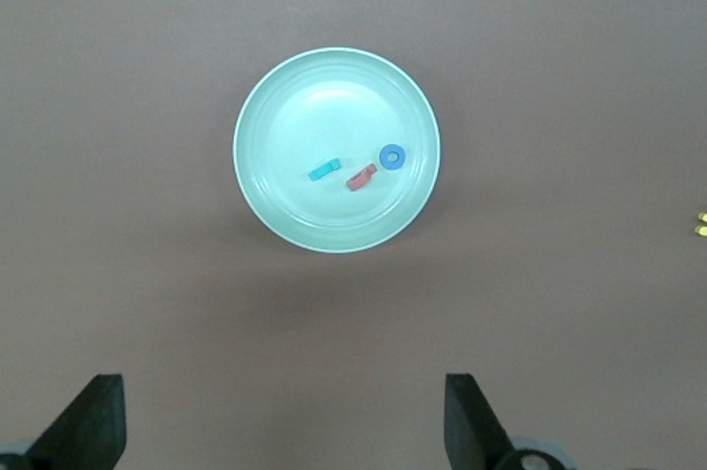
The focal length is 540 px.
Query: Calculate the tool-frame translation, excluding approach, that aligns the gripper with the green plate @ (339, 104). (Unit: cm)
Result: 2.8 right, 10.5 up
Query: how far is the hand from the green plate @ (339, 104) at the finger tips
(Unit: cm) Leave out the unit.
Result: 39.3
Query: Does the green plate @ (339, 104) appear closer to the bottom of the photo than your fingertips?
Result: no
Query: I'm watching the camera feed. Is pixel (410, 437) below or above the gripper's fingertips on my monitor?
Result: below
